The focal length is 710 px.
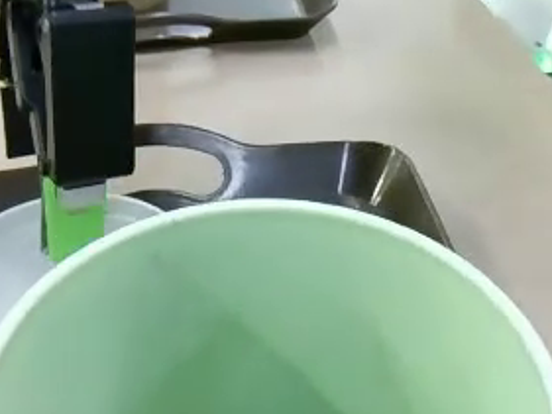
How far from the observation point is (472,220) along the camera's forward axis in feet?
1.278

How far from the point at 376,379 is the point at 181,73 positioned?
41.9 cm

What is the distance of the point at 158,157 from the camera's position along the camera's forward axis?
0.436m

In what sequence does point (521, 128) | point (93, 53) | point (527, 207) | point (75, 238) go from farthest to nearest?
point (521, 128) → point (527, 207) → point (75, 238) → point (93, 53)

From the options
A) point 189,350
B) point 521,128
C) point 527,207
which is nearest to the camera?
point 189,350

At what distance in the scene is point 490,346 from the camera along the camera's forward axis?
112 mm

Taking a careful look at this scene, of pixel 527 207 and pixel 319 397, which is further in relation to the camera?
pixel 527 207

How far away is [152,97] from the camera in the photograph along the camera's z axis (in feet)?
1.623

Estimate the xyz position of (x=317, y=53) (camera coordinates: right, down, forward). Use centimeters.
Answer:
(3.1, -12.0, 54.9)

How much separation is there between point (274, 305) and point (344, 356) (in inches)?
0.70

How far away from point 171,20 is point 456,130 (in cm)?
24.7

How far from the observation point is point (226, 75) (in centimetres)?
51.9

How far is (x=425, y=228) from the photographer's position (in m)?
0.352

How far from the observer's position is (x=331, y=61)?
1.769 ft

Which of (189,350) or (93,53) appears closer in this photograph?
(189,350)

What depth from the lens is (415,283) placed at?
0.400 ft

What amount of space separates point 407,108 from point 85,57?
303 millimetres

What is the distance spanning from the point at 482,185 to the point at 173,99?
8.55 inches

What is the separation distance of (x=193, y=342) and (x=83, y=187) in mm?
127

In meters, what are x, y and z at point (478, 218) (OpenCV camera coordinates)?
(0.114, 0.005, 0.392)

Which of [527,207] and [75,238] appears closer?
[75,238]

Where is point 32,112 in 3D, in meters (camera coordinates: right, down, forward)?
(-0.091, -0.037, 0.258)

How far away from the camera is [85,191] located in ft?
0.830
